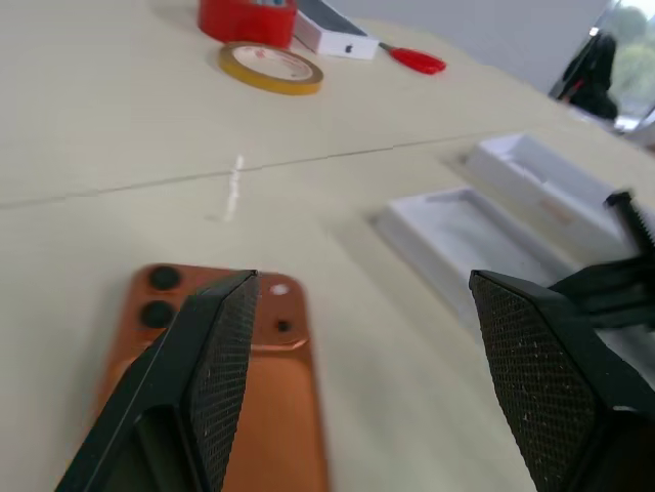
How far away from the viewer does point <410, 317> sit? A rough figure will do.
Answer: 21 cm
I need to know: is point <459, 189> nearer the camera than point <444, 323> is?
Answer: no
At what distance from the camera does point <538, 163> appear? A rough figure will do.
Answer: 40 cm
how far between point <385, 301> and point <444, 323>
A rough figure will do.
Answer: 3 cm
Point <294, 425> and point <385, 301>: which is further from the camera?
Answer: point <385, 301>
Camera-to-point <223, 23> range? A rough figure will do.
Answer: 43 cm
